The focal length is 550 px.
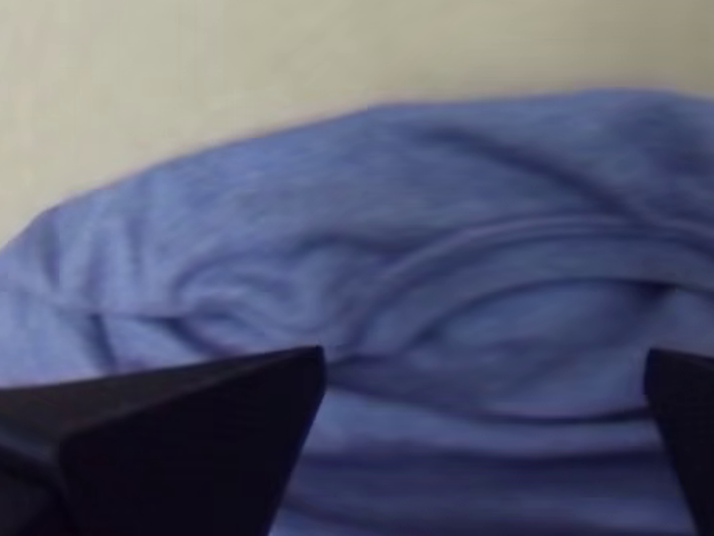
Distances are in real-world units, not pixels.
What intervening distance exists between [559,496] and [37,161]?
0.748 ft

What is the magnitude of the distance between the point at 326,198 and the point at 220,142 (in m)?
0.048

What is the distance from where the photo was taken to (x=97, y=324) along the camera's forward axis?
0.595 ft

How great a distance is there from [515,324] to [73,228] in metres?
0.153

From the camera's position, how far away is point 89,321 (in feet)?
0.596

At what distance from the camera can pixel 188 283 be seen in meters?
0.168

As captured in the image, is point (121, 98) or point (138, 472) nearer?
point (138, 472)

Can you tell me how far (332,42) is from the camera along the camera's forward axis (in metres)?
0.171

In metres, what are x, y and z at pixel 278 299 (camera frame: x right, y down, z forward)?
(-0.023, 0.009, 0.158)

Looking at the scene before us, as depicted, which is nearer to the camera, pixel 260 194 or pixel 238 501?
pixel 238 501

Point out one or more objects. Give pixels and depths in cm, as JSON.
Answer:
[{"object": "cloth", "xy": [522, 162], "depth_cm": 14.2}]

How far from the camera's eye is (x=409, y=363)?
0.155m

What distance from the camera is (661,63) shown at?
0.145 meters

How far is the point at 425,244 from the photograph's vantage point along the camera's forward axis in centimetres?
14.9

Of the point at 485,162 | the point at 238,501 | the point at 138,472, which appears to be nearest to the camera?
the point at 138,472

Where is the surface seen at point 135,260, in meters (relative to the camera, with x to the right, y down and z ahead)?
(-0.074, -0.001, 0.175)

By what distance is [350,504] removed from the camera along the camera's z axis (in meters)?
0.158

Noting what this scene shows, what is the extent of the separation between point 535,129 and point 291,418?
0.097 m
